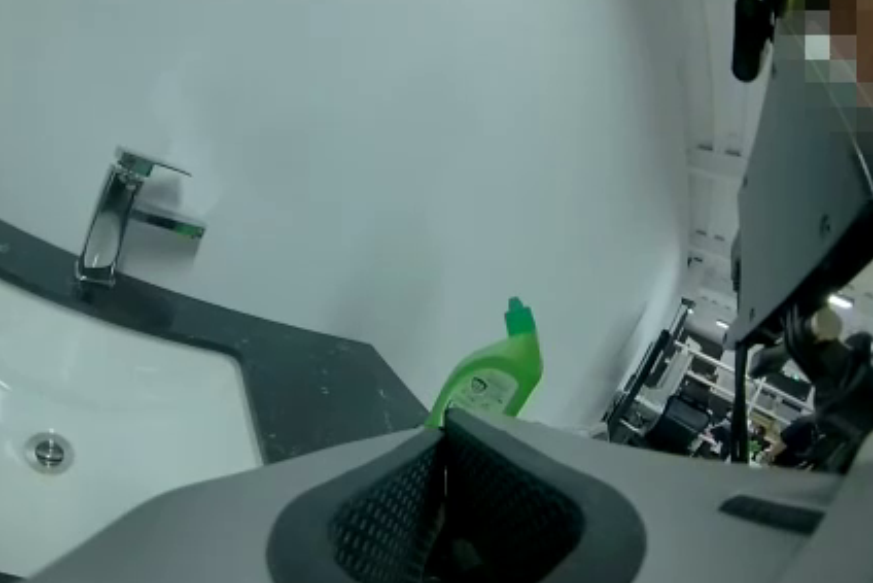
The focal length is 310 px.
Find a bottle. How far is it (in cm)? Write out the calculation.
Pixel: (491, 369)
Edge pixels: (466, 358), (526, 403)
Size in the image = sqrt((526 - 466)^2 + (403 - 358)^2) = 75 px
Physical size: about 8.0 cm
Depth = focal length * physical size / size in the image = 310 * 8.0 / 75 = 33.1 cm
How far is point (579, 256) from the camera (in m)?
1.178
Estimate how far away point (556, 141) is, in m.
0.852
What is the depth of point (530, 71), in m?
0.690
